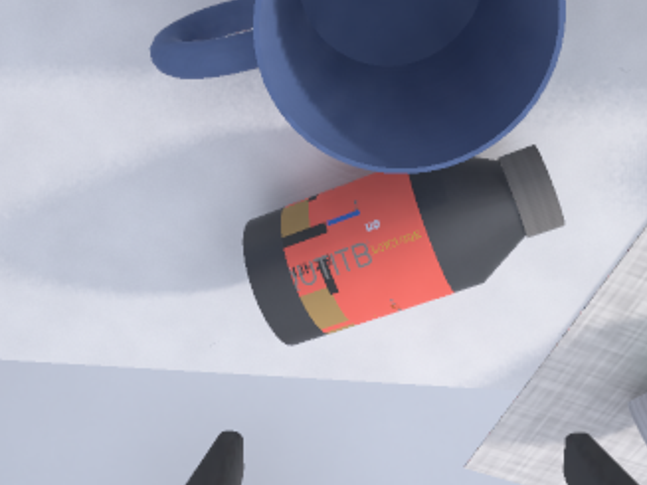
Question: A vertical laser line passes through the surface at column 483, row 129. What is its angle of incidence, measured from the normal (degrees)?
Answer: 88 degrees

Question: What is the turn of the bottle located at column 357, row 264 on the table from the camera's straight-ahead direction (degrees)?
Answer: 64 degrees

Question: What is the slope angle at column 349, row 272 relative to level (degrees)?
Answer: 20 degrees

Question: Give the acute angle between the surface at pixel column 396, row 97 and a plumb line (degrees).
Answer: 6 degrees

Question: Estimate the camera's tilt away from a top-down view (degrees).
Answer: 34 degrees

